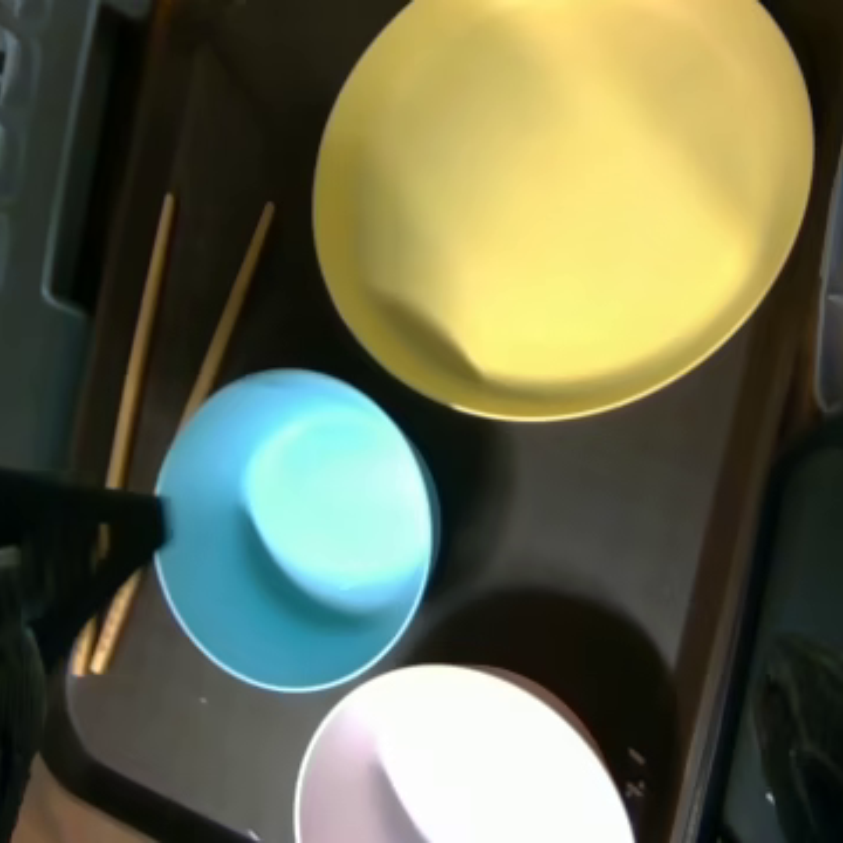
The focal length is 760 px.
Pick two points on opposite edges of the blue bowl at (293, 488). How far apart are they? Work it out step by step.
Real size: about 12.0 cm
Edges: (297, 371), (297, 689)
Size in the image = 689 - 371 = 318 px
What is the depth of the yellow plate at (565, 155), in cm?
28.7
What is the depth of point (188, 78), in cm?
37.3
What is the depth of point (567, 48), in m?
0.301
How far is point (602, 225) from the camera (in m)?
0.292
